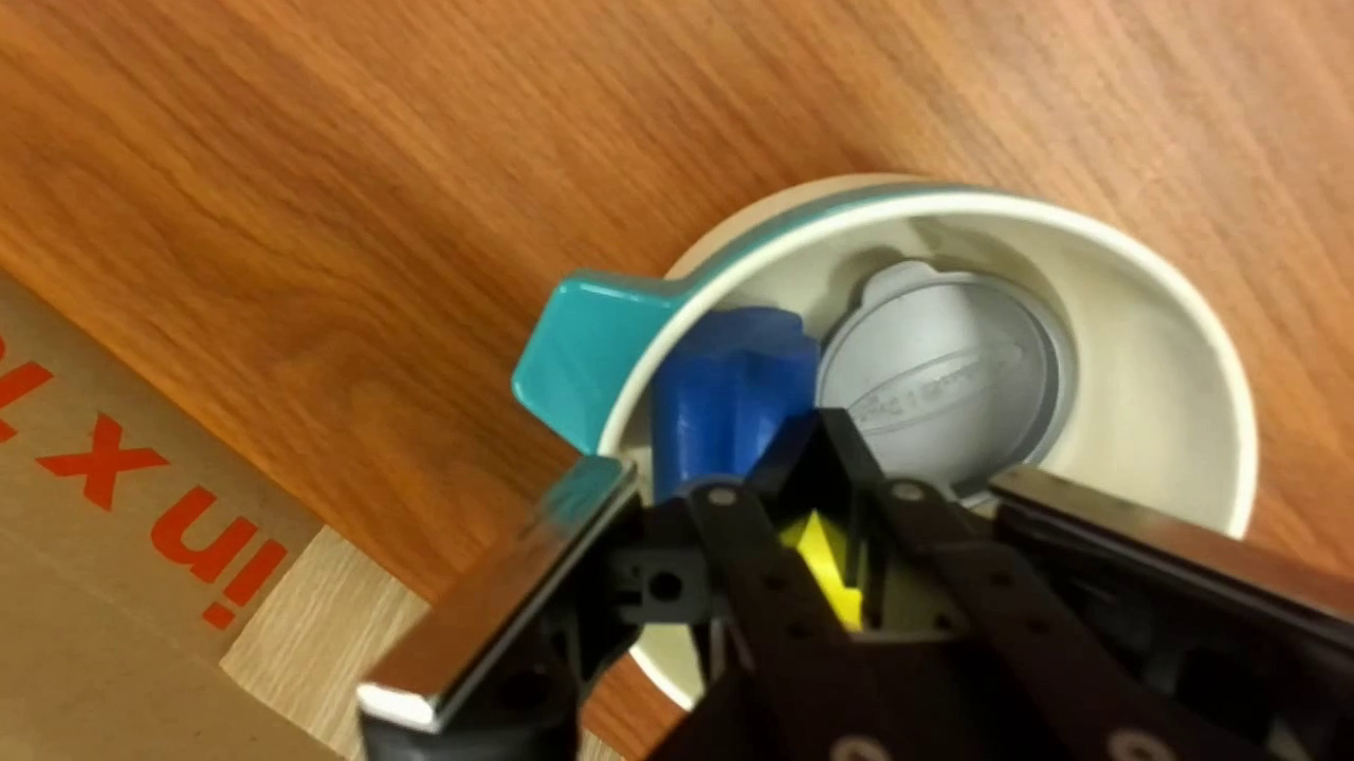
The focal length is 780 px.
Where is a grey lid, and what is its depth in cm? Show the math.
Location: (947, 371)
Endpoints: (833, 337), (1063, 418)
Apparent size = √((1063 − 833)² + (418 − 337)²) = 244 px
Real size ≈ 6.2 cm
Distance from the camera = focal length × real size ÷ apparent size = 780 × 6.2 ÷ 244 = 19.8 cm
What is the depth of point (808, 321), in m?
0.193
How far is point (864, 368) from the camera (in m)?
0.197
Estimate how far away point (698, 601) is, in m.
0.119
